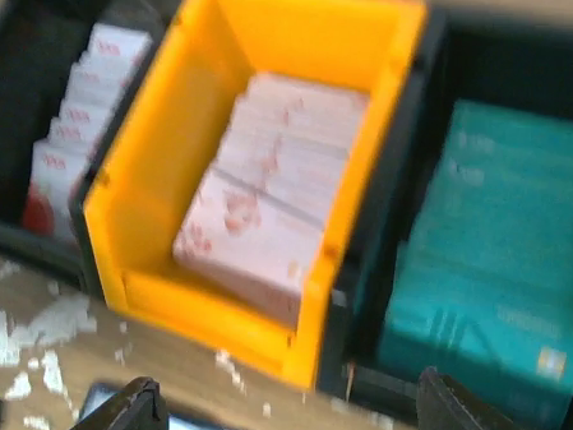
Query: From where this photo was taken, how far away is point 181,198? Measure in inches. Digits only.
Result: 11.1
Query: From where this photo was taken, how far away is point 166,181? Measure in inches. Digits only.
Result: 10.5
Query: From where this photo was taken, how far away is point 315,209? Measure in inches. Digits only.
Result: 10.5
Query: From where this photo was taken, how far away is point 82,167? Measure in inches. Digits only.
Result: 12.4
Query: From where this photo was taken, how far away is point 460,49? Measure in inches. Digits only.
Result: 9.1
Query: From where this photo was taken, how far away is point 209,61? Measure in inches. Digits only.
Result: 10.7
